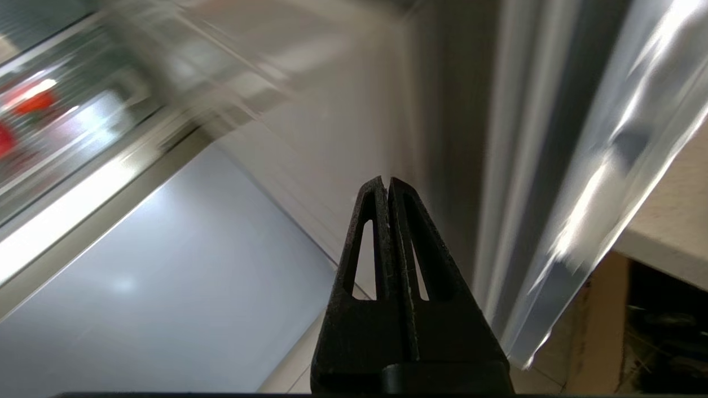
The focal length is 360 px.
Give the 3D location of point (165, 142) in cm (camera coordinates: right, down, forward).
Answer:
(-32.8, -9.8, 63.0)

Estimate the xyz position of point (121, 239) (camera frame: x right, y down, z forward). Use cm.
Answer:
(-37.3, 6.5, 57.9)

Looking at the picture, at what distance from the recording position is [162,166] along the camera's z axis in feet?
2.058

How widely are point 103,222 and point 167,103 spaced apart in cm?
21.7

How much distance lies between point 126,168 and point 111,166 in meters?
0.021

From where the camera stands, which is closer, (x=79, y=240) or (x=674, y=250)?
(x=674, y=250)

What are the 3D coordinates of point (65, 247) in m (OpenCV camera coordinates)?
(-0.444, 0.074, 0.556)

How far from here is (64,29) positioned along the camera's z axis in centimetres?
47.3

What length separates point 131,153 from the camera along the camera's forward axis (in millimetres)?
600

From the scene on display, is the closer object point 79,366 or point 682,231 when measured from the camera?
point 682,231

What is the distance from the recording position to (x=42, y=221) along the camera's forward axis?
0.543m

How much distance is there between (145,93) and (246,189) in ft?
0.792

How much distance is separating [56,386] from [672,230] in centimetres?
87.6

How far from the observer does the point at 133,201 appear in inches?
23.29

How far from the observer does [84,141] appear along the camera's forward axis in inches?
22.40

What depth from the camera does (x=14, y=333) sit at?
1.693 feet

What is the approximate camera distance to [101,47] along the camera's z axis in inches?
20.41

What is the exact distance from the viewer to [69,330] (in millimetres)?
574

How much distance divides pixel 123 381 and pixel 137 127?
0.487m

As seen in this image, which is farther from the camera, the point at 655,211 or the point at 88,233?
the point at 88,233

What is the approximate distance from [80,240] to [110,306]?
0.129 meters
